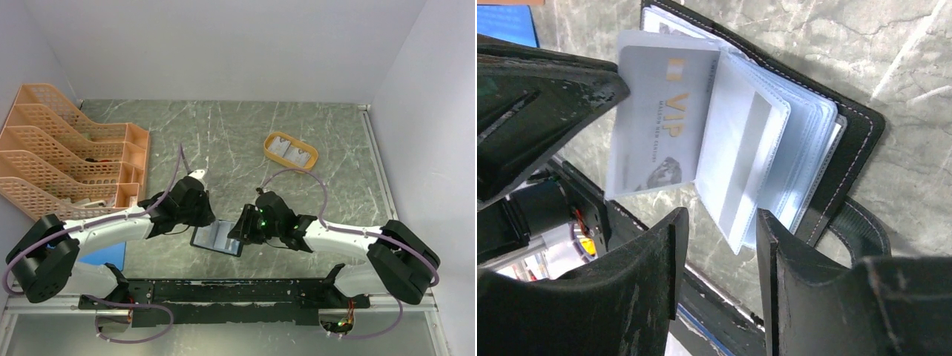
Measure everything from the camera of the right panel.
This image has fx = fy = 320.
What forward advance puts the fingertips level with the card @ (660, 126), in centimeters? About 4.5 cm, forward only.
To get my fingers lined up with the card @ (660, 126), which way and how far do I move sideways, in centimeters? 3.3 cm to the left, roughly.
